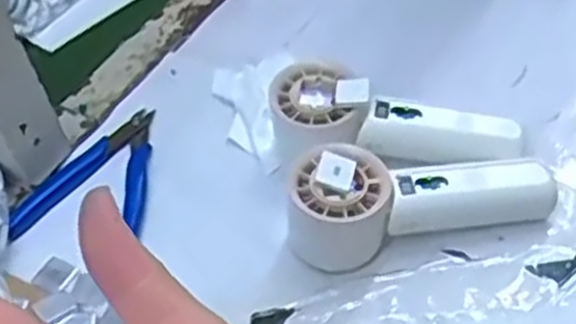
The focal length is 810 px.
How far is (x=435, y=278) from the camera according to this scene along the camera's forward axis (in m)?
0.459

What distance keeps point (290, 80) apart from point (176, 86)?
4.51 inches

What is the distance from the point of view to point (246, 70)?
1.901ft

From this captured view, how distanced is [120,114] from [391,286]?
23.6cm

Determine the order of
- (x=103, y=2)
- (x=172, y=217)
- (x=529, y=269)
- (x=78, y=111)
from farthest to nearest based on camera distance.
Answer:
(x=103, y=2) → (x=78, y=111) → (x=172, y=217) → (x=529, y=269)

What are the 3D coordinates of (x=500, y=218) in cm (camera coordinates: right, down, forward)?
(12.7, 3.4, 47.4)

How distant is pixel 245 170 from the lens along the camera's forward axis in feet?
1.736

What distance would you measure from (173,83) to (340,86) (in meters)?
0.149

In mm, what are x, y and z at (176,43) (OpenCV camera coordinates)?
(-84, -90, 629)

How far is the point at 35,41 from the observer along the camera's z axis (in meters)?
0.660

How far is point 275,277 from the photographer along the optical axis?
0.470m

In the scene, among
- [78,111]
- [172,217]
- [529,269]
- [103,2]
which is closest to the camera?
[529,269]

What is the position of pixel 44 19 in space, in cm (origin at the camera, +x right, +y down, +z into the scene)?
(-19.3, -11.3, 67.1)

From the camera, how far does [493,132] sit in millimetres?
490

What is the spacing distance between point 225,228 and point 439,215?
0.131 meters

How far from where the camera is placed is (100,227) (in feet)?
0.868

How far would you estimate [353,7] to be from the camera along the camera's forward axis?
63.7cm

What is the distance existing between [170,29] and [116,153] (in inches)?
5.28

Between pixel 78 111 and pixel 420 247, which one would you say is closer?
pixel 420 247

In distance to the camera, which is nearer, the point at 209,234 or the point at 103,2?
the point at 209,234

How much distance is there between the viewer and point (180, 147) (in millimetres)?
547

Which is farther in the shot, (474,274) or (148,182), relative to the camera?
(148,182)

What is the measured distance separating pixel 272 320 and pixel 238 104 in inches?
6.81
